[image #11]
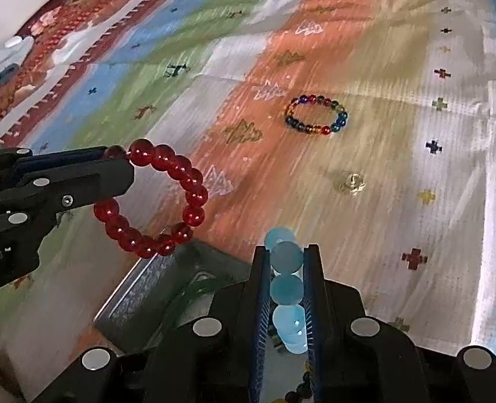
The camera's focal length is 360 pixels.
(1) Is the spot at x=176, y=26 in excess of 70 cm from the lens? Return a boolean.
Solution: False
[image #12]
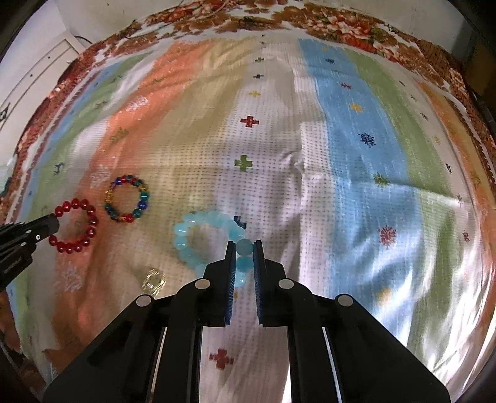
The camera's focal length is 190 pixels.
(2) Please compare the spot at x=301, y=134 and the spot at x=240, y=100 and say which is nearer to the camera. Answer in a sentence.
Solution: Comparing the spot at x=301, y=134 with the spot at x=240, y=100, the nearer to the camera is the spot at x=301, y=134.
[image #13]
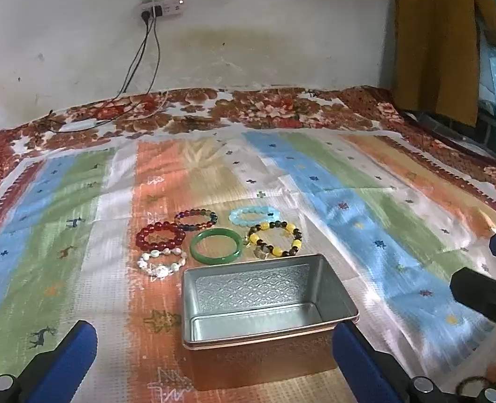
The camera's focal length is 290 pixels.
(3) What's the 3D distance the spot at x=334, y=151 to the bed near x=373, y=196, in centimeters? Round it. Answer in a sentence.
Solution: The distance of the spot at x=334, y=151 from the bed near x=373, y=196 is about 27 cm.
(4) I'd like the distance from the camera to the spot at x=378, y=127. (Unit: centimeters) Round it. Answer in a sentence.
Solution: The spot at x=378, y=127 has a depth from the camera of 109 cm.
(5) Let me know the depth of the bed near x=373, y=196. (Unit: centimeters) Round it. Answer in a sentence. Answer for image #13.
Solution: The estimated depth of the bed near x=373, y=196 from the camera is 57 cm.
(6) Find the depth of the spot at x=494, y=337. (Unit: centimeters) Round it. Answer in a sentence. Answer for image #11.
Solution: The estimated depth of the spot at x=494, y=337 from the camera is 20 cm.
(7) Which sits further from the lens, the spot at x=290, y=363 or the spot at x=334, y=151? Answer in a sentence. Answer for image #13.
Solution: As for the spot at x=334, y=151 and the spot at x=290, y=363, the farther away is the spot at x=334, y=151.
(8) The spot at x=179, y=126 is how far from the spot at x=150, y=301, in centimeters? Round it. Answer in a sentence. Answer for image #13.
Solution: Measured point to point, the spot at x=150, y=301 and the spot at x=179, y=126 are 72 cm apart.
